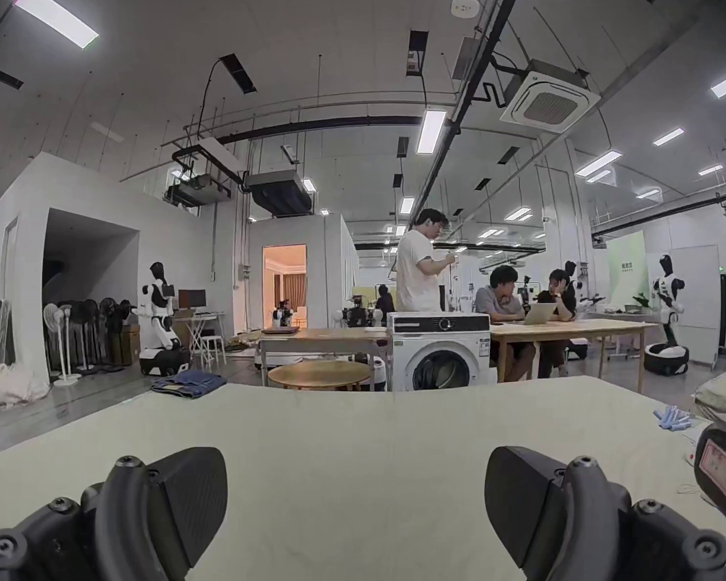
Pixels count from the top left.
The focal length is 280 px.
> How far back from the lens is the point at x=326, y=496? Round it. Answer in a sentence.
The point at x=326, y=496 has a depth from the camera of 0.4 m.
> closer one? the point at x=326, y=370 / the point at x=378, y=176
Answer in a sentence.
Measured from the camera, the closer of the point at x=326, y=370 and the point at x=378, y=176 is the point at x=326, y=370.
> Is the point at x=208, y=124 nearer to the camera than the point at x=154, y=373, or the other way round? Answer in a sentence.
Of the point at x=154, y=373 and the point at x=208, y=124, nearest the camera position is the point at x=154, y=373.
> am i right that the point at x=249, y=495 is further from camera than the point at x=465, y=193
No
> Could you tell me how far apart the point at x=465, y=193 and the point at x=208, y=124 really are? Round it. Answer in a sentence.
As the crow flies, the point at x=465, y=193 to the point at x=208, y=124 is 8.4 m.
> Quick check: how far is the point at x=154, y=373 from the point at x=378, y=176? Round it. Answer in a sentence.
The segment joining the point at x=154, y=373 and the point at x=378, y=176 has a length of 8.5 m.
